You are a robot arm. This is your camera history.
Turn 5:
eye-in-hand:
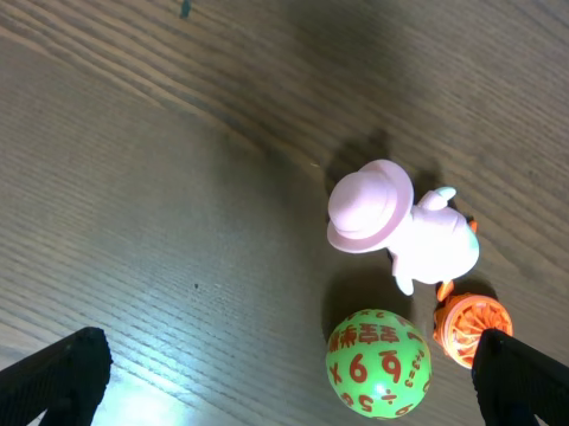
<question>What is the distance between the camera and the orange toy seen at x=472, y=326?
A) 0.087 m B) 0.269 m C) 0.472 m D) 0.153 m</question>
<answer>B) 0.269 m</answer>
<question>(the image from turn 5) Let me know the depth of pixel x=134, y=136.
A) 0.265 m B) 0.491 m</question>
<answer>A) 0.265 m</answer>
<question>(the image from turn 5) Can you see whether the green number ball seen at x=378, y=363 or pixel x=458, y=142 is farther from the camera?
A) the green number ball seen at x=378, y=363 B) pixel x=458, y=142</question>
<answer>B) pixel x=458, y=142</answer>
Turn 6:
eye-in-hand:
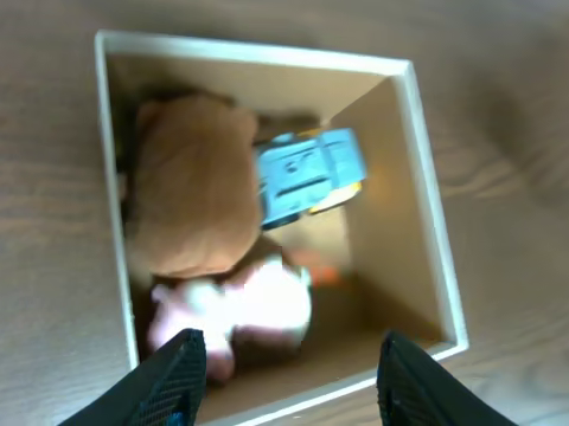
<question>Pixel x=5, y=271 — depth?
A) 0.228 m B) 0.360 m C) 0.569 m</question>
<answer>A) 0.228 m</answer>
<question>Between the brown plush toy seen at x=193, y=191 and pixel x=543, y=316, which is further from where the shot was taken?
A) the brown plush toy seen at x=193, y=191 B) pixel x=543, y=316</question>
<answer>B) pixel x=543, y=316</answer>
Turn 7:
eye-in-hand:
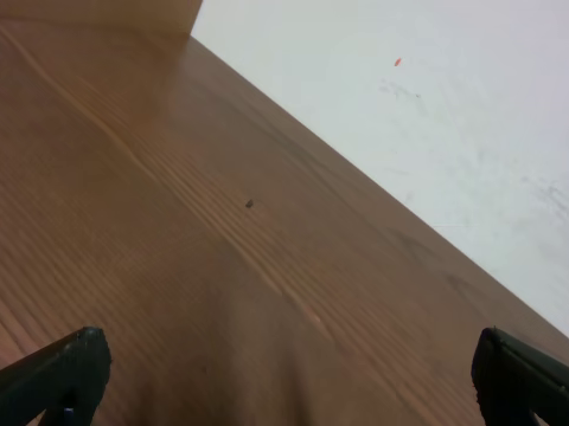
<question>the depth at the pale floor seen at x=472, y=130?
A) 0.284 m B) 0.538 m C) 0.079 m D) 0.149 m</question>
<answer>B) 0.538 m</answer>
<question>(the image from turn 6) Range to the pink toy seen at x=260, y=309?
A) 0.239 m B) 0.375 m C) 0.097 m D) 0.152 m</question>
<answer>A) 0.239 m</answer>
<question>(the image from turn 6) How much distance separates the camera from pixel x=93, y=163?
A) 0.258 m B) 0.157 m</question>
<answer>A) 0.258 m</answer>
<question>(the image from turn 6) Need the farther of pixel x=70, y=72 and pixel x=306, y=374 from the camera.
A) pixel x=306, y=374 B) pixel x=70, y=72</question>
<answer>B) pixel x=70, y=72</answer>
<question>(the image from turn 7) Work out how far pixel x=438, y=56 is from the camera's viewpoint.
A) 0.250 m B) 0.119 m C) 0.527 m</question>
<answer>C) 0.527 m</answer>
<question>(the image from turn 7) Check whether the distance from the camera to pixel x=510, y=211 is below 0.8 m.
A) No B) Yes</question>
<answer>B) Yes</answer>
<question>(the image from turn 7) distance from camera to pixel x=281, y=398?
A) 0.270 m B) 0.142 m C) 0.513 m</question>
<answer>A) 0.270 m</answer>
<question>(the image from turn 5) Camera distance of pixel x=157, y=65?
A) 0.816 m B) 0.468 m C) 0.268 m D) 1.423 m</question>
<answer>C) 0.268 m</answer>
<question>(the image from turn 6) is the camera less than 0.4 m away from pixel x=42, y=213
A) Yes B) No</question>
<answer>A) Yes</answer>
